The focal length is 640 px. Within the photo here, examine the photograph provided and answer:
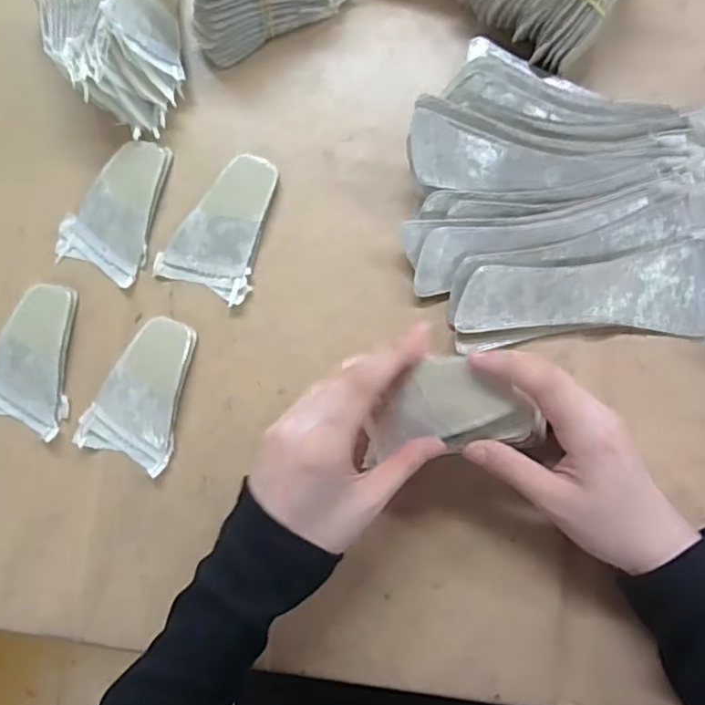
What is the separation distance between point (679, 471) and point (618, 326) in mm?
95

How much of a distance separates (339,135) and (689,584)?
34.0 cm

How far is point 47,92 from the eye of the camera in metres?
0.454

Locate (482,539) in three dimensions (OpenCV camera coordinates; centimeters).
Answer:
(7.9, 11.5, 39.4)

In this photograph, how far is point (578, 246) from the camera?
0.396m

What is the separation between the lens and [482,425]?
35.1 cm

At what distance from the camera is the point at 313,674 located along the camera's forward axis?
1.268ft

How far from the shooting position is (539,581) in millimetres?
387

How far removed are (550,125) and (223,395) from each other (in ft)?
0.858

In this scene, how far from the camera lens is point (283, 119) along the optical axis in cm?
44.6

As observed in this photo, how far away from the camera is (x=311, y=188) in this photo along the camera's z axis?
43.7 centimetres

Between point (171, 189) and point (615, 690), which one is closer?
point (615, 690)

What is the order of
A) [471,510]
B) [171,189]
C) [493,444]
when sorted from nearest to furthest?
[493,444] < [471,510] < [171,189]

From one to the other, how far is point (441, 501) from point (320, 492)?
115 millimetres

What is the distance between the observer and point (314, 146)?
0.441 m

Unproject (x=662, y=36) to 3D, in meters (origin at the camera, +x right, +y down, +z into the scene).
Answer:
(0.205, -0.208, 0.444)

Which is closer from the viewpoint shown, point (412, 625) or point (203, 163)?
point (412, 625)

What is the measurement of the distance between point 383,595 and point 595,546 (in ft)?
0.418

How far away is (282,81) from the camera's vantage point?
17.72 inches

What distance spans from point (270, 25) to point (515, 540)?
1.209 feet

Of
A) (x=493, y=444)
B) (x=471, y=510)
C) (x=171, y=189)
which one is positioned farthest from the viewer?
(x=171, y=189)

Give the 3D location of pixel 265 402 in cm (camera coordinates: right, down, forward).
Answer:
(-5.7, 3.3, 41.5)

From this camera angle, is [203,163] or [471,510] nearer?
[471,510]
